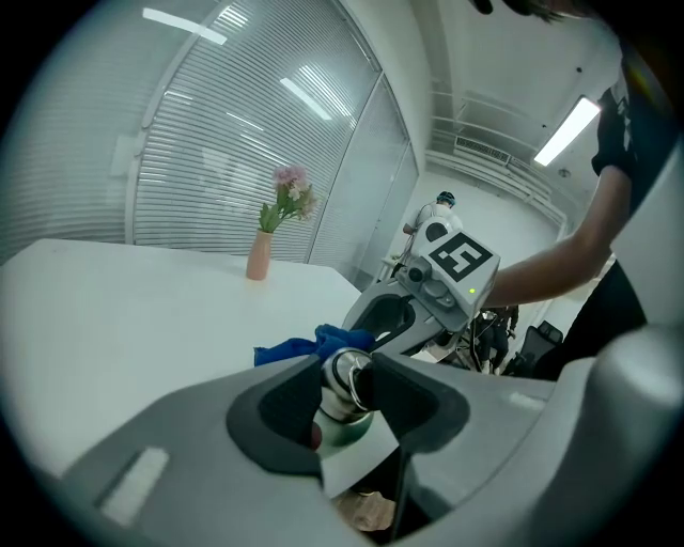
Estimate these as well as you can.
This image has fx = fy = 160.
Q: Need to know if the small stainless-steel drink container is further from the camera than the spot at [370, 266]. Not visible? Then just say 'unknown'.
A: No
